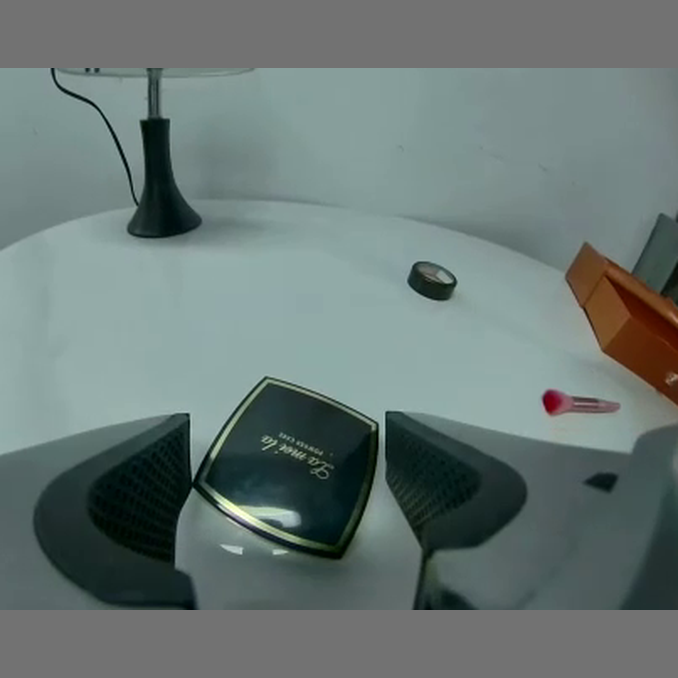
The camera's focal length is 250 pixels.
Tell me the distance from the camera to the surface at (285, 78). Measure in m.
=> about 0.263 m
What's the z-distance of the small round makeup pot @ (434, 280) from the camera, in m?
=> about 0.258 m
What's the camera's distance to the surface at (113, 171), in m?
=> about 0.299 m
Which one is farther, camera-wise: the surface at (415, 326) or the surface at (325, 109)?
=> the surface at (325, 109)
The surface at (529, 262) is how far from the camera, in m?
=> about 0.463 m
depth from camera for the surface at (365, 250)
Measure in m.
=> about 0.318 m
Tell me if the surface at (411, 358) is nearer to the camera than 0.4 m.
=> yes
